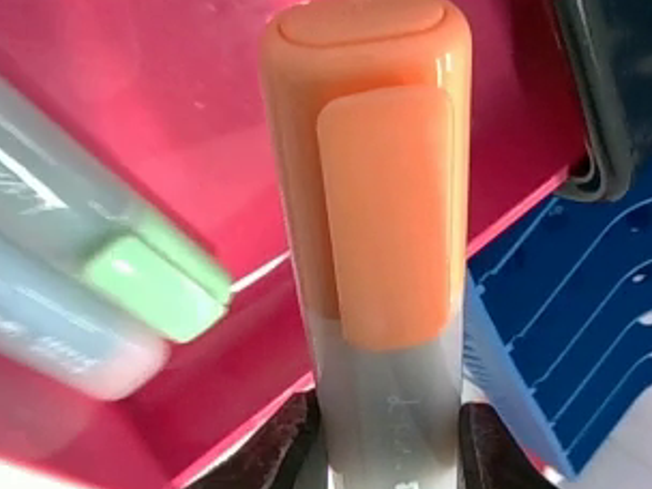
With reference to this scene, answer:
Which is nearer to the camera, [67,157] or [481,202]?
[67,157]

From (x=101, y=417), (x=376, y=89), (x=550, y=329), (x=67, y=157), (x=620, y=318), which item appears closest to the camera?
(x=376, y=89)

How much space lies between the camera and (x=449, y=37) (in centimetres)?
8.6

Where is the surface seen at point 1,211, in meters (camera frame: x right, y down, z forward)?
(-0.059, -0.006, 0.161)

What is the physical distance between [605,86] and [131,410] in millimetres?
137

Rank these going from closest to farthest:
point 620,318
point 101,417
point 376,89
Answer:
point 376,89 < point 101,417 < point 620,318

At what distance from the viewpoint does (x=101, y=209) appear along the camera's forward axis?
17.1 cm

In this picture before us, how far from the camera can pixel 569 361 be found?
41.5cm

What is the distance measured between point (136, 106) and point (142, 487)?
0.09 metres

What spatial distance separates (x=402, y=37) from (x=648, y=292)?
371 mm

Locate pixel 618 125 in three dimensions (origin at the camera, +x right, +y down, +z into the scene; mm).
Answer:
(63, -26, 178)

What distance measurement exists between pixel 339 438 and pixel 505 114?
116 mm

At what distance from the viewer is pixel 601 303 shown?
14.77 inches

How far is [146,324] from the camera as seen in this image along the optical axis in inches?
7.90

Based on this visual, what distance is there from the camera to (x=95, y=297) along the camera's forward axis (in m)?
0.19

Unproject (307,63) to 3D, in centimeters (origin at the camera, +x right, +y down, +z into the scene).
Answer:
(-0.2, -1.8, 8.5)

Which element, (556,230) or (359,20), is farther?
(556,230)

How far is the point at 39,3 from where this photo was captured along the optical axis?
14.7 centimetres

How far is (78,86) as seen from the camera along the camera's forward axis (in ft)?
0.52

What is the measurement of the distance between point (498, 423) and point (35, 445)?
0.11 meters

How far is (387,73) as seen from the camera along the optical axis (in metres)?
0.09

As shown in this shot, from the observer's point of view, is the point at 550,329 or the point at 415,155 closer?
the point at 415,155
